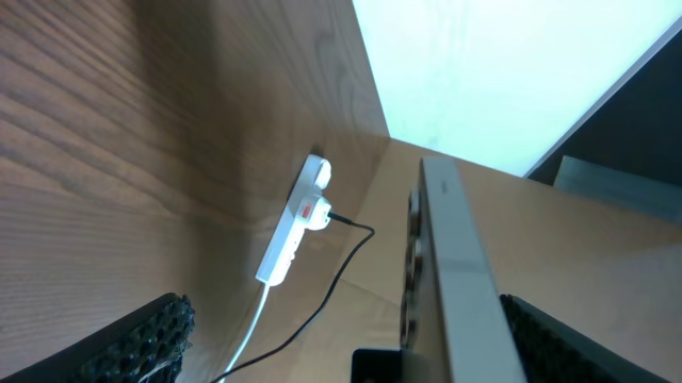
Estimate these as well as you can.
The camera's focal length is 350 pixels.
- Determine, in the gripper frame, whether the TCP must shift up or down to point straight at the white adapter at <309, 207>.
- down
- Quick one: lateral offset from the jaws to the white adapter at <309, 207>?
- left: 2.0 inches
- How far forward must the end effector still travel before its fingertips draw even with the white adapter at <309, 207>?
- 14.5 inches
